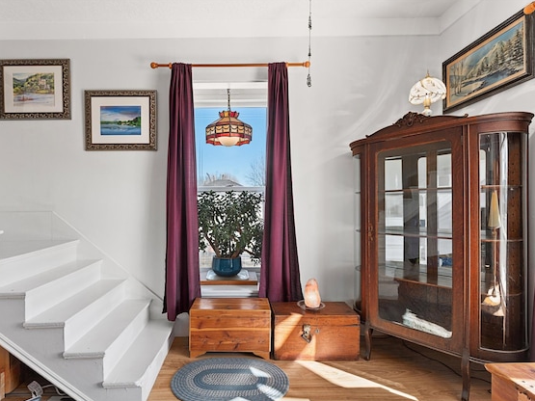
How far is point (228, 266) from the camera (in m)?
2.885
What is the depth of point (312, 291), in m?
2.434
